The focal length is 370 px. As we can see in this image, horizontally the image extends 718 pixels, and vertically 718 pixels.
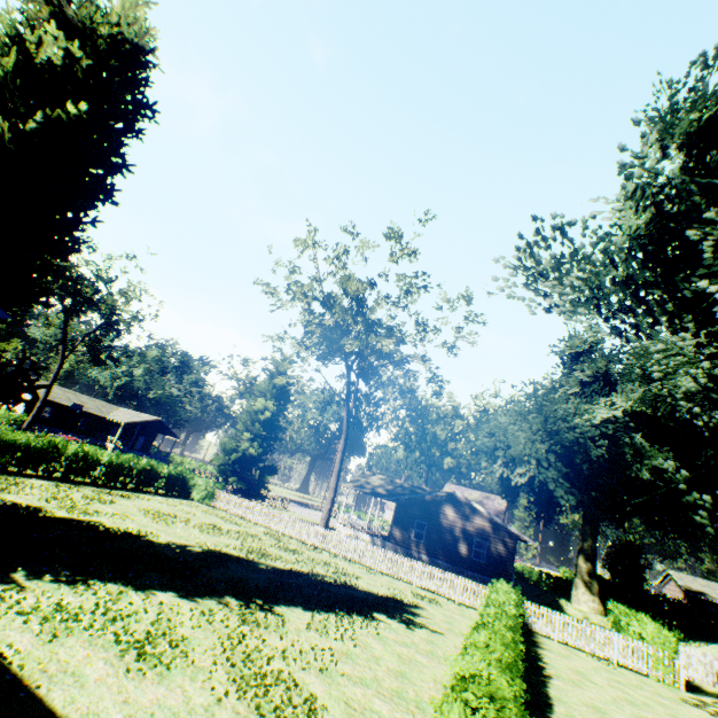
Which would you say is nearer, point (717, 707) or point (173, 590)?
point (173, 590)

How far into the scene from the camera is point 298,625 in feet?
35.8

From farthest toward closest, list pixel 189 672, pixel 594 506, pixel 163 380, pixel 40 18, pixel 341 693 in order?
pixel 163 380 > pixel 594 506 > pixel 40 18 > pixel 341 693 > pixel 189 672

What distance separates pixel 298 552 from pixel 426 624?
915cm

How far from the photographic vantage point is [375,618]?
13754 mm

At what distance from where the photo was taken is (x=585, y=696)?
12.2 metres

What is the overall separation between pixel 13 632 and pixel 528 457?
36580 mm

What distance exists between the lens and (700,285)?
8568 mm

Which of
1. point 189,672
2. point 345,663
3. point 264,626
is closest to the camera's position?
point 189,672

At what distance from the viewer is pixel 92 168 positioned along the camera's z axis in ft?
46.2

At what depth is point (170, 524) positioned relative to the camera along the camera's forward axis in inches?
742

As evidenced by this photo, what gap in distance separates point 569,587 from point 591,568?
16300mm

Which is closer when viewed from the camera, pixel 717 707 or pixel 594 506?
pixel 717 707

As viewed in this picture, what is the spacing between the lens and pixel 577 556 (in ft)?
113

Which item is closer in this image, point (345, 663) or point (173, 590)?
point (345, 663)

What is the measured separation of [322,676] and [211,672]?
8.66 feet

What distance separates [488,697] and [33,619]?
857cm

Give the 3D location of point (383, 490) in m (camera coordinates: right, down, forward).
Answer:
(2.37, 12.72, 35.50)

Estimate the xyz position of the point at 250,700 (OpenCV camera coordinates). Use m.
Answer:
(-2.00, 6.30, 6.77)

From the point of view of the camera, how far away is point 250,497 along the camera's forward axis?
35.6m

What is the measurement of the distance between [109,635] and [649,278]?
15824 mm

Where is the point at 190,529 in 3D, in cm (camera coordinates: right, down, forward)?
(-886, 898, 1929)

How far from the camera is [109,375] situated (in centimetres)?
7345
